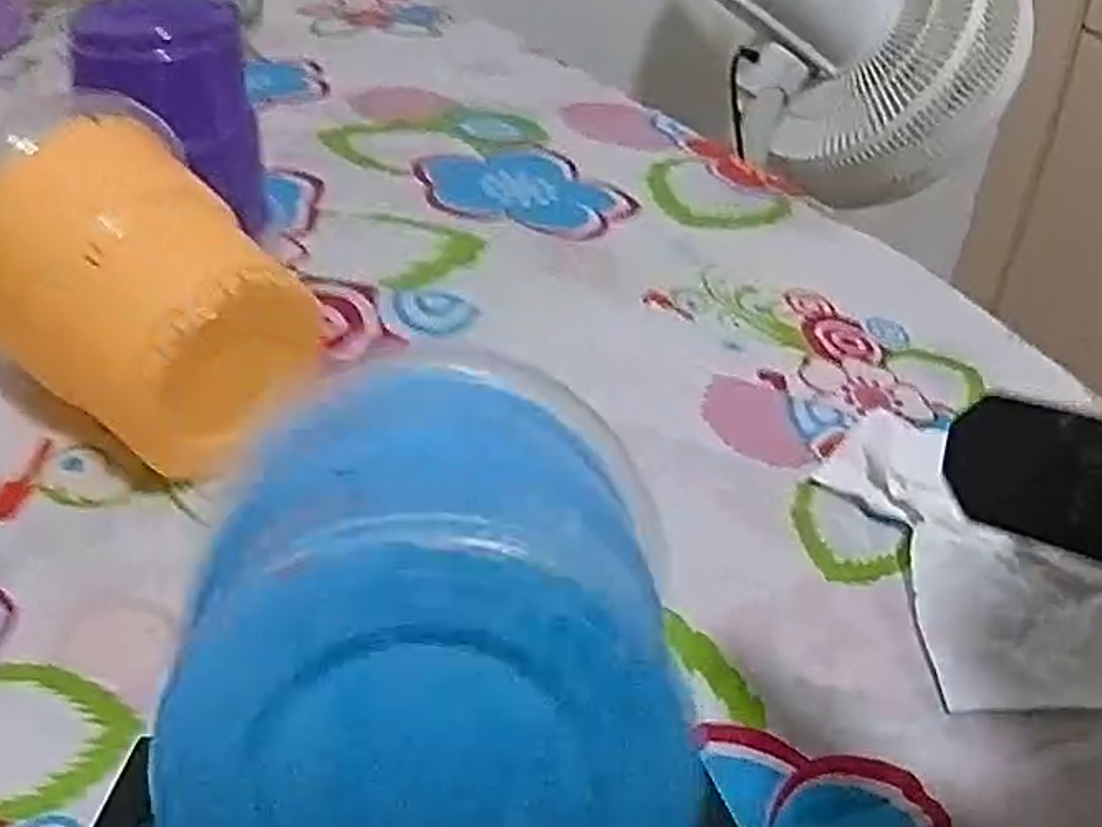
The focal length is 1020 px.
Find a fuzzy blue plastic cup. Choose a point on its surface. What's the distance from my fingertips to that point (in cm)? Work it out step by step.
Where the fingertips would meet: pixel (403, 765), depth ≈ 13.1 cm
Fuzzy blue plastic cup: pixel (423, 736), depth ≈ 8.3 cm
Forward = object depth - fingertip depth = 8.3 - 13.1 = -4.8 cm
Right of the fingertips ≈ 0.2 cm
Down from the fingertips ≈ -1.5 cm
Distance = √(forward² + right² + down²) = √((-4.8)² + 0.2² + (-1.5)²) = 5.0 cm
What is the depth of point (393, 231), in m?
0.336
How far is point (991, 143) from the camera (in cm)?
111.3
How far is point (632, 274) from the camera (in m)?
0.324
